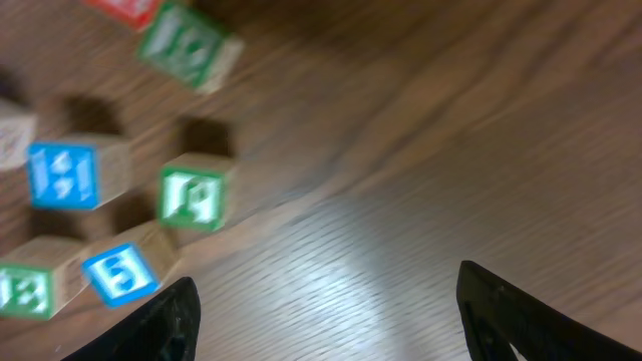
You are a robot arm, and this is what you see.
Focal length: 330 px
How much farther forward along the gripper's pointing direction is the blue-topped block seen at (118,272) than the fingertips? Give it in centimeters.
approximately 5.8 centimeters
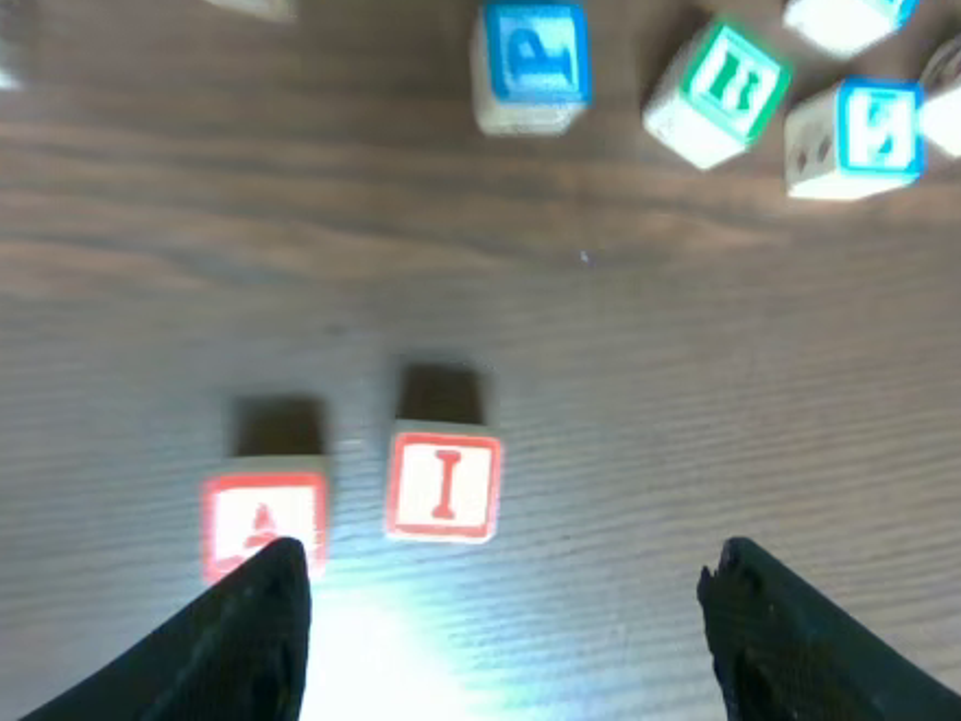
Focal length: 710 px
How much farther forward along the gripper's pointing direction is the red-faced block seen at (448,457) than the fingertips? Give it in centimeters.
approximately 9.4 centimeters
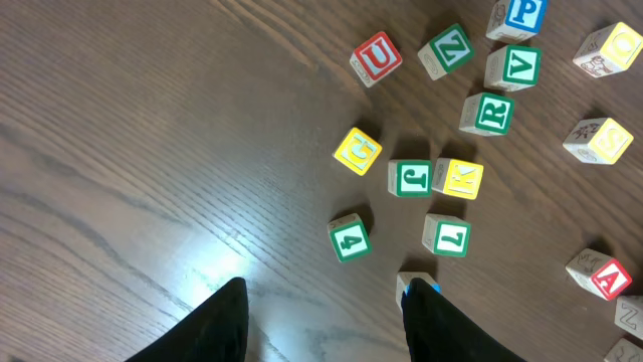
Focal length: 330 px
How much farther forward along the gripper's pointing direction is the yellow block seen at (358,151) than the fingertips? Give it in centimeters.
approximately 18.1 centimeters
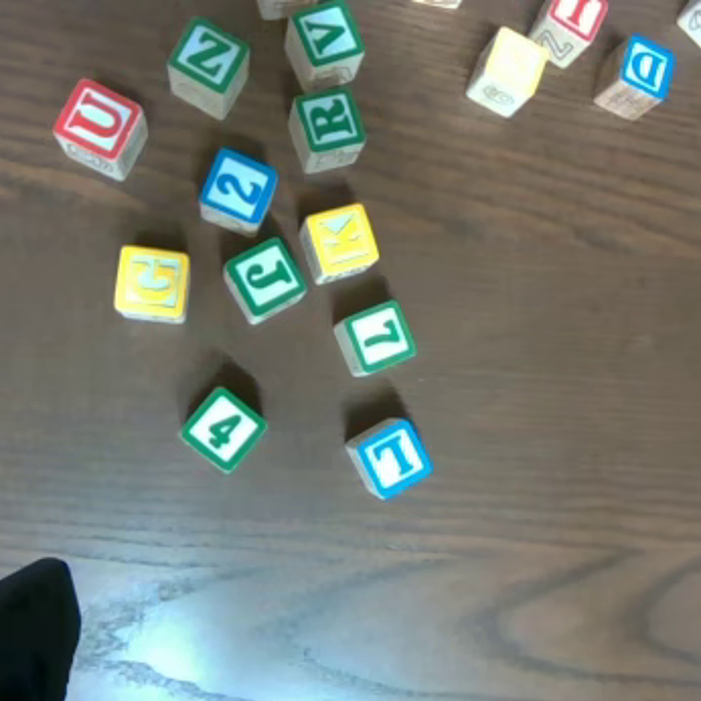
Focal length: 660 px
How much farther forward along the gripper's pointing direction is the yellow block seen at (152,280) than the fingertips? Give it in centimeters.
approximately 21.7 centimeters
